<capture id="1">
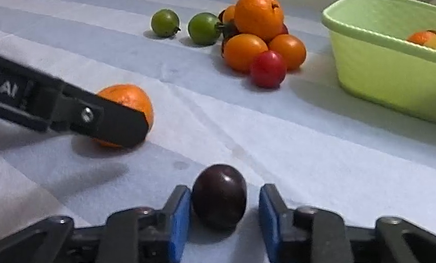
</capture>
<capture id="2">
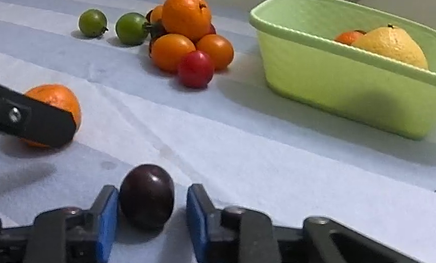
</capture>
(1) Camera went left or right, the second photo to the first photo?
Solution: left
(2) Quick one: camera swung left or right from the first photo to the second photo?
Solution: right
